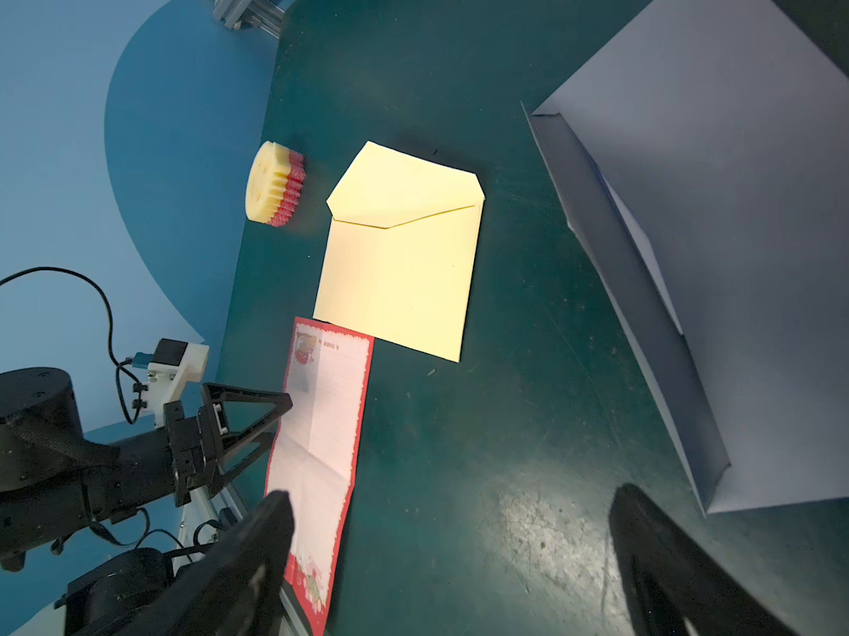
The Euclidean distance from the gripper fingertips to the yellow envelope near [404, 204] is 256 mm.
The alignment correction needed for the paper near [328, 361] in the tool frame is 116 mm to the left and 127 mm down.
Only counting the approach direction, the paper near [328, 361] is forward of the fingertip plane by 248 mm.
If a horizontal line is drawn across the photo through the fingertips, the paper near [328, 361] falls above it.
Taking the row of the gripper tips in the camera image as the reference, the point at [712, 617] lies below it.
